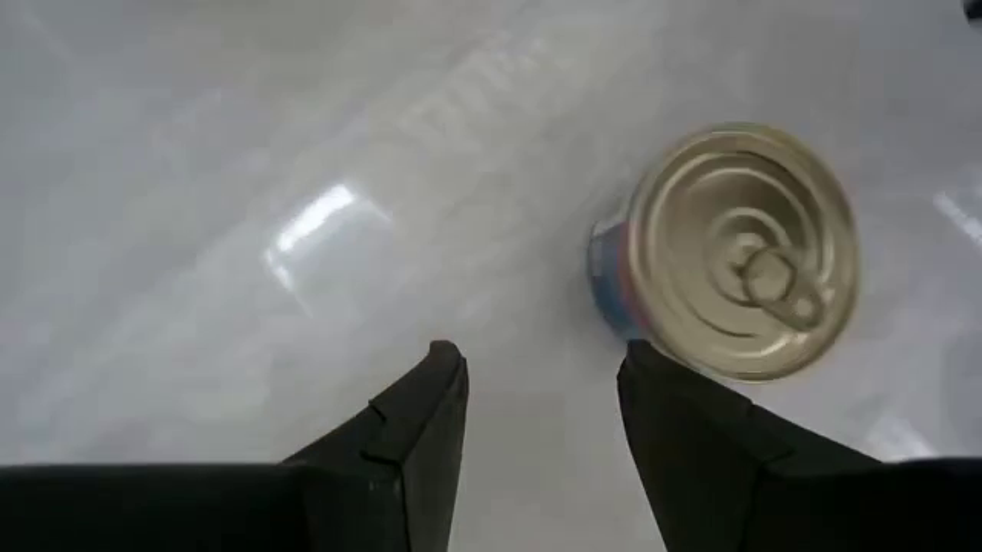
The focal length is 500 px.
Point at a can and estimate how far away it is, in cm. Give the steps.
Position in the image: (724, 250)
Edge pixels: (647, 175), (823, 351)
Span in pixels = √((823 − 647)² + (351 − 175)²) = 249 px
Physical span ≈ 8.1 cm
Distance from the camera = focal length × physical span / span in pixels = 500 × 8.1 / 249 = 16.3 cm
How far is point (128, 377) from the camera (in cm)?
16.3
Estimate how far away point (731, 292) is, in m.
0.156
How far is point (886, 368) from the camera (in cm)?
22.2
